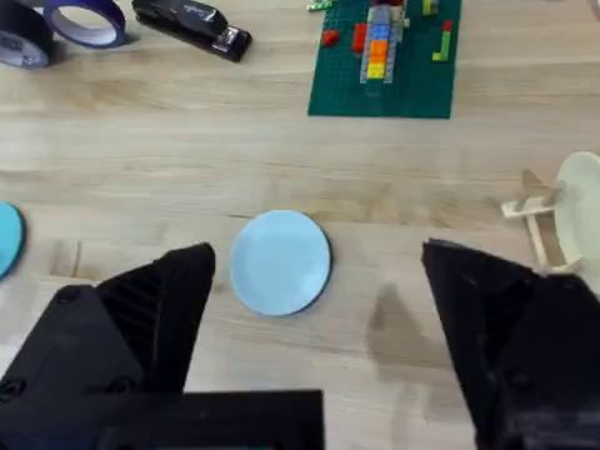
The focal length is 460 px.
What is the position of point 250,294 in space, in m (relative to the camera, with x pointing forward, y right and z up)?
(0.493, -0.053, -0.074)

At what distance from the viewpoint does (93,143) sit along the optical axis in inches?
24.43

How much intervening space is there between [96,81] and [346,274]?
45.2 cm

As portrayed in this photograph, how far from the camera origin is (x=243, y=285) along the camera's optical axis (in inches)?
19.65

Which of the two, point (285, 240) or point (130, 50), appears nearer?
point (285, 240)

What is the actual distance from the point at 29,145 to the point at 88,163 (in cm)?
11.1

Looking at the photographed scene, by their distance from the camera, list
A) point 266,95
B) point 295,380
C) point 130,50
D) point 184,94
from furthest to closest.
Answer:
point 130,50 > point 184,94 > point 266,95 > point 295,380

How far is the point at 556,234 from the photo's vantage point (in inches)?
16.43

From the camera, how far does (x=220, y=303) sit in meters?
0.51

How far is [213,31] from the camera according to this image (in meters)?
0.55

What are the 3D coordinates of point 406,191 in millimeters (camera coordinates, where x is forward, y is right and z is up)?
(477, 112, 35)

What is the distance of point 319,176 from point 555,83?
26.3 cm

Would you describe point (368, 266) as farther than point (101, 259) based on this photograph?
No

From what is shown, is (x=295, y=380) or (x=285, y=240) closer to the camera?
(x=295, y=380)

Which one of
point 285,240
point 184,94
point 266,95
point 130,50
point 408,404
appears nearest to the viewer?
point 408,404

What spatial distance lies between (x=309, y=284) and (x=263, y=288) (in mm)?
52

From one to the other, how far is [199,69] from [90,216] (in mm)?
235

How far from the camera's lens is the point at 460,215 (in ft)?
1.49

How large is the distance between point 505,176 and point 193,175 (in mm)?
353

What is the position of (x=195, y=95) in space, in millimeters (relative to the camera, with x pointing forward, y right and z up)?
(590, -134, 166)

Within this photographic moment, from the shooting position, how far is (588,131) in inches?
17.21

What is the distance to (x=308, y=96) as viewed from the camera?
1.773 feet

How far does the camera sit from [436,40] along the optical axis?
50.6cm
